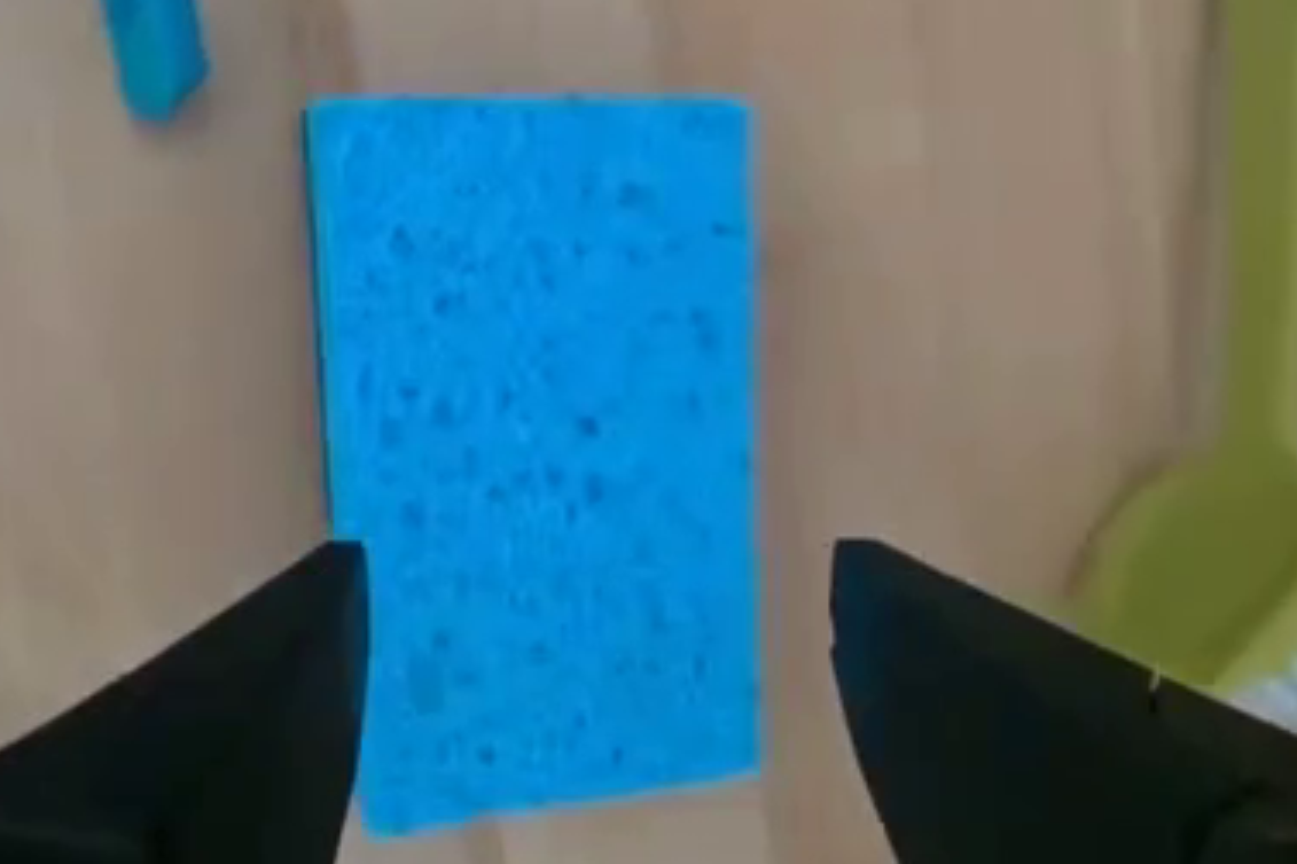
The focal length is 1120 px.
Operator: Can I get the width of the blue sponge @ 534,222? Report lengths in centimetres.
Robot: 6.2
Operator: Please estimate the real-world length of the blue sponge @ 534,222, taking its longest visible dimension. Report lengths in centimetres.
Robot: 10.2
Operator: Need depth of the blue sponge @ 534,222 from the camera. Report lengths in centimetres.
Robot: 15.6
